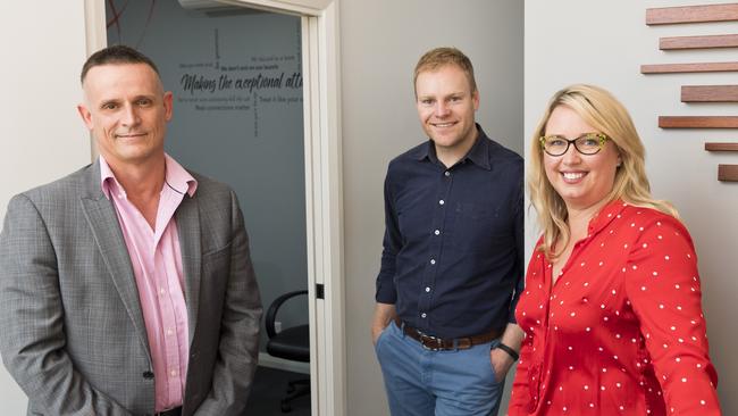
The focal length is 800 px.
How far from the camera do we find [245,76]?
5695mm

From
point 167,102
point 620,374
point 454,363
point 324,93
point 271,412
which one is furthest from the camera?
point 271,412

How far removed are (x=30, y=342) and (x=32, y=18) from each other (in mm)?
888

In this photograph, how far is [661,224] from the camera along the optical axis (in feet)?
5.35

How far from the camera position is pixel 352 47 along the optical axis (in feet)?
11.5

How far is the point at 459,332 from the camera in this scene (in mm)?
2660

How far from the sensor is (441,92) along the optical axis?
8.64 ft

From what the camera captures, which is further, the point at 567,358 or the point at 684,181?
the point at 684,181

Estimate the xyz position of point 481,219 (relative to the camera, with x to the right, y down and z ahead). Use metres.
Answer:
(0.38, 0.04, 2.66)

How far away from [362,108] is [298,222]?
2.23m

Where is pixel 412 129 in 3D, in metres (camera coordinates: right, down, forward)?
(0.22, -0.39, 3.93)

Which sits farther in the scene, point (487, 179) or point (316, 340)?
point (316, 340)

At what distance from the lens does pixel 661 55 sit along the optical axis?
223 cm

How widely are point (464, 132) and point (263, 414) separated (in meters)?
2.97

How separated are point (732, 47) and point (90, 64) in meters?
1.64

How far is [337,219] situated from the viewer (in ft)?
11.3

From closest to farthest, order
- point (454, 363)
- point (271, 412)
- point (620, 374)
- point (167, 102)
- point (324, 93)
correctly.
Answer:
point (620, 374), point (167, 102), point (454, 363), point (324, 93), point (271, 412)

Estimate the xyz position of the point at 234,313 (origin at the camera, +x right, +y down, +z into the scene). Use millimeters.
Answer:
(-373, 291, 2215)

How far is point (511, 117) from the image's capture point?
4410mm

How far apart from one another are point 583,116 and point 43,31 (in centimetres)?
144

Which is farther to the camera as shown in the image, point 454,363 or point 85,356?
point 454,363

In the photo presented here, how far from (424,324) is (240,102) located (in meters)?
3.44

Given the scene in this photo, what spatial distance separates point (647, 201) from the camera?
1.76 m
